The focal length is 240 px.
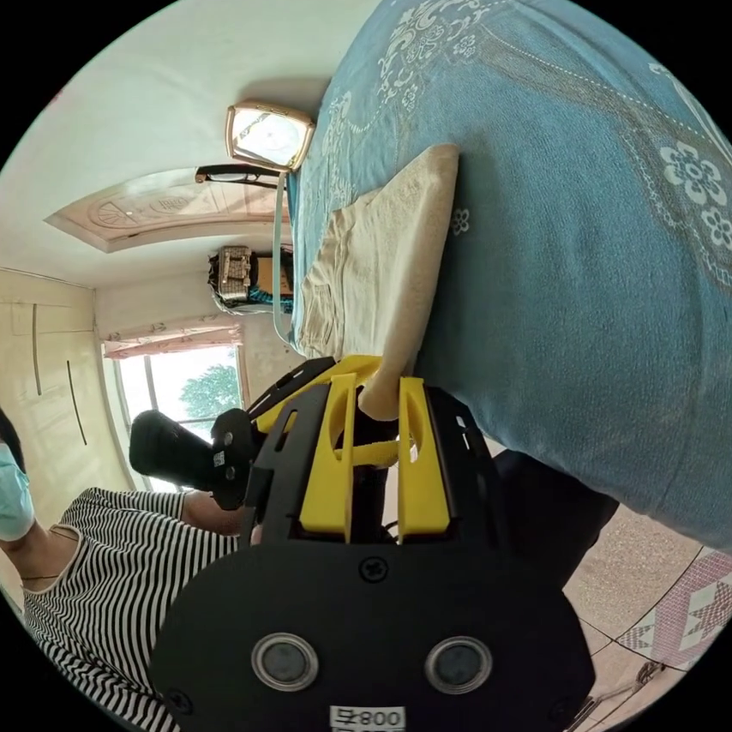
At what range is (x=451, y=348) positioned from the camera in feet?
0.525

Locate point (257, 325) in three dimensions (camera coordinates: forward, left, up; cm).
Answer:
(267.2, 127.5, 49.5)

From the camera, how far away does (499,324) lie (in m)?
0.124

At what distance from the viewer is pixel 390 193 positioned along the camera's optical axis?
8.11 inches

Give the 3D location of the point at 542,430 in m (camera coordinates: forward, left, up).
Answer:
(0.099, -0.089, -0.031)

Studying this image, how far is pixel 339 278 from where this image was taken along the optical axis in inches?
13.99

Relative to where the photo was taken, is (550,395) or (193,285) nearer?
(550,395)

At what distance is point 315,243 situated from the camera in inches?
23.52

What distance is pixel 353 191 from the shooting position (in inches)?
13.58

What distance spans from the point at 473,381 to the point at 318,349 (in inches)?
15.42

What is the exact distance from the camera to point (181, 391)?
2.605m

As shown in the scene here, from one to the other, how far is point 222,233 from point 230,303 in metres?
0.676

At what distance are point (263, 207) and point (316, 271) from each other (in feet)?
4.753

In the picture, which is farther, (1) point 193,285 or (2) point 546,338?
(1) point 193,285

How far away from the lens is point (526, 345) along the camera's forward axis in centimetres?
10.8

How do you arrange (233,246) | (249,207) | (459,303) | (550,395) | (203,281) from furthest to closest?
(203,281)
(233,246)
(249,207)
(459,303)
(550,395)

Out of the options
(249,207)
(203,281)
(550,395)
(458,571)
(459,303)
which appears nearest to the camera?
(458,571)

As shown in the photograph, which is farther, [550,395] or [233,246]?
[233,246]

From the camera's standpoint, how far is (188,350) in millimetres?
2383

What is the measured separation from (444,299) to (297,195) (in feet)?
3.349

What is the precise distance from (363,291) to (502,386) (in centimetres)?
21.1

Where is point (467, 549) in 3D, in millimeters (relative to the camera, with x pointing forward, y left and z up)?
(43, -24, -43)

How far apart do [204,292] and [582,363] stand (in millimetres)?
3155
